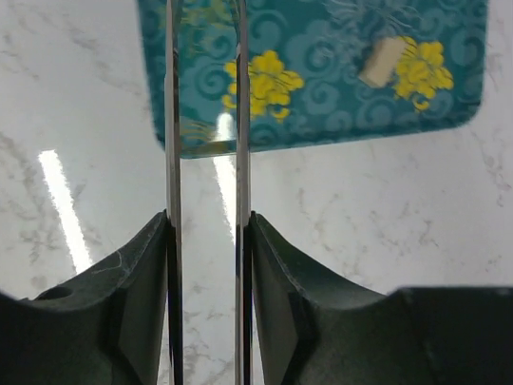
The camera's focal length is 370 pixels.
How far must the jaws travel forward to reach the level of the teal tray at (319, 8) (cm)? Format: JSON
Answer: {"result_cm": 19.6}
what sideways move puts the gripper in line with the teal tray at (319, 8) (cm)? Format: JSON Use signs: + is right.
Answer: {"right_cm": 8.5}
